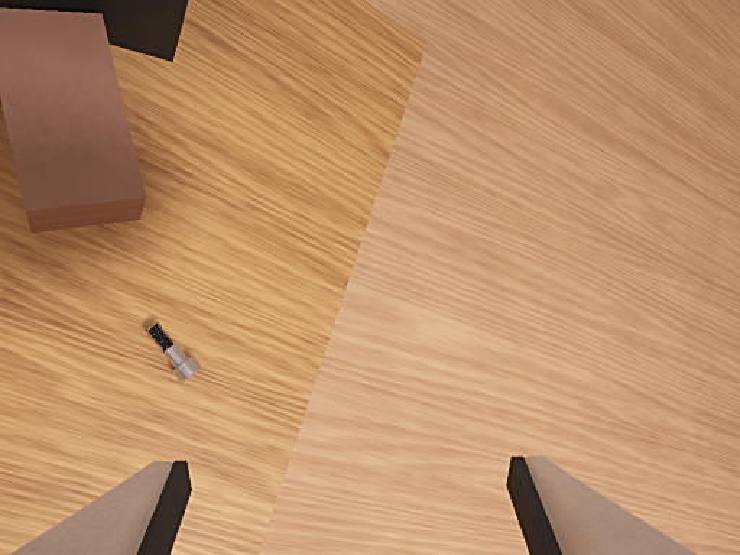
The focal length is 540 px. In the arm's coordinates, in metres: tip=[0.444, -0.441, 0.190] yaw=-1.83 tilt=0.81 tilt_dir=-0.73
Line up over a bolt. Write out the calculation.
Bolt: pixel (174, 354)
Where the gripper would land if lowered vertically: (176, 437)
Error right in the picture ≈ -0.005 m
Error up in the picture ≈ 0.039 m
Picture right, in the arm's axes = (cos(yaw), sin(yaw)) = (cos(-1.83), sin(-1.83)) = (-0.256, -0.967)
Picture up, in the arm's axes = (-sin(yaw), cos(yaw)) = (0.967, -0.256)
Move = error right × picture right + error up × picture up = -0.005 × (-0.256, -0.967) + 0.039 × (0.967, -0.256) = (0.039, -0.005) m
Goal = tip + move = (0.444, -0.441) + (0.039, -0.005) = (0.483, -0.446) m
Distance to move = √(0.039² + (-0.005)²) = 0.039 m
Lined up before moving (within 0.02 m)? 0.039 ≥ 0.02, so no
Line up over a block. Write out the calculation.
Block: pixel (67, 120)
Where the gripper would land if lowered vertically: (176, 437)
Error right in the picture ≈ -0.062 m
Error up in the picture ≈ 0.141 m
Picture right, in the arm's axes = (cos(yaw), sin(yaw)) = (cos(-1.83), sin(-1.83)) = (-0.256, -0.967)
Picture up, in the arm's axes = (-sin(yaw), cos(yaw)) = (0.967, -0.256)
Move = error right × picture right + error up × picture up = -0.062 × (-0.256, -0.967) + 0.141 × (0.967, -0.256) = (0.152, 0.024) m
Goal = tip + move = (0.444, -0.441) + (0.152, 0.024) = (0.596, -0.417) m
Distance to move = √(0.152² + 0.024²) = 0.154 m
Lined up before moving (within 0.02 m)? 0.154 ≥ 0.02, so no
